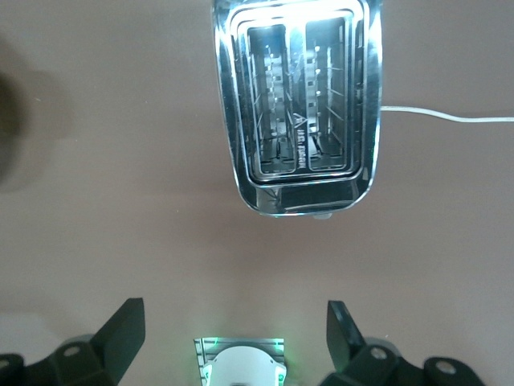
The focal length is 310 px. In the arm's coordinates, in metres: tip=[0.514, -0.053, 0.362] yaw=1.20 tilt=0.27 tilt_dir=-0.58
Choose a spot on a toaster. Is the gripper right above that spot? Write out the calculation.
Toaster: pixel (292, 104)
Going straight down, the gripper lands at: (256, 186)
Offset right in the picture ≈ 0.035 m
Offset up in the picture ≈ 0.086 m
Picture right, in the arm's axes = (cos(yaw), sin(yaw)) = (cos(1.20), sin(1.20)) = (0.362, 0.932)
Picture up, in the arm's axes = (-sin(yaw), cos(yaw)) = (-0.932, 0.362)
Move = offset right * picture right + offset up * picture up = 0.035 * (0.362, 0.932) + 0.086 * (-0.932, 0.362) = (-0.067, 0.064) m
New position = tip + move = (0.514, -0.053) + (-0.067, 0.064) = (0.447, 0.011) m
Distance to move = sqrt((-0.067)^2 + 0.064^2) = 0.093 m
Lined up (within 0.02 m)? 0.093 >= 0.02, so no
